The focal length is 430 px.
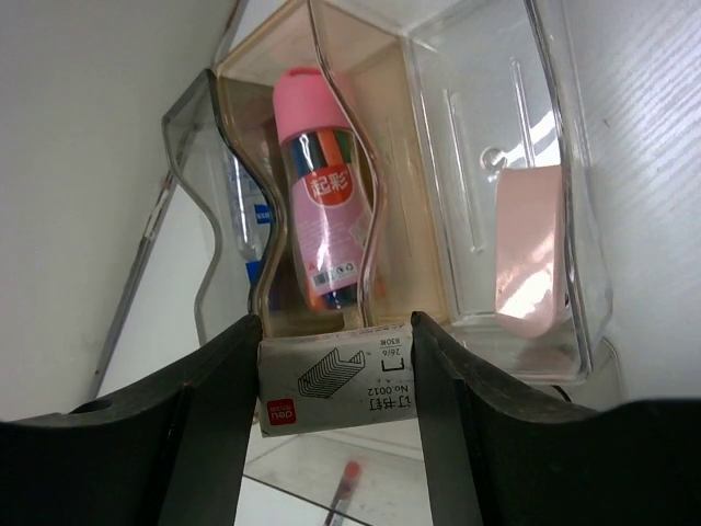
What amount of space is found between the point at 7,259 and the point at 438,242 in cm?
45.8

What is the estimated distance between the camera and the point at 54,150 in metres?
0.37

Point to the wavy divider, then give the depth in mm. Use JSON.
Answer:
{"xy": [248, 219], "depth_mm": 289}

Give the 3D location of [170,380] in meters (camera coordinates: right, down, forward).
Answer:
(-0.037, 0.023, 0.088)

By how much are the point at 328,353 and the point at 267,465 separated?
0.925ft

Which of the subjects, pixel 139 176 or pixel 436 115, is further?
pixel 139 176

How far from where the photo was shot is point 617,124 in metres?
0.16

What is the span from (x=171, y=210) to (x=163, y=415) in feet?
1.36

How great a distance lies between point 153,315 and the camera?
51.2 centimetres

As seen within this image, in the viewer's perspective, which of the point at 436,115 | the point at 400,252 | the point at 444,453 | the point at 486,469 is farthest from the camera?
the point at 400,252

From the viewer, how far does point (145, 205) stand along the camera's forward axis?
47.8cm

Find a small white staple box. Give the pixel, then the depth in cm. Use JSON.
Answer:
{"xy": [337, 382], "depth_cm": 13.6}

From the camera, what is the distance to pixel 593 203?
17.3cm

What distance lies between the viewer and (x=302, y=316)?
238 millimetres

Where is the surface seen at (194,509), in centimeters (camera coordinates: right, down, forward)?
(-3.1, 4.7, 8.4)

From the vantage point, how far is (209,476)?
92mm

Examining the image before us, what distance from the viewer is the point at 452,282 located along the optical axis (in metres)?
0.22

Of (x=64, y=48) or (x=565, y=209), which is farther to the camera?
(x=64, y=48)

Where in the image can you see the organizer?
(571, 164)

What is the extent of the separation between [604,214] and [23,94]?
1.296 ft
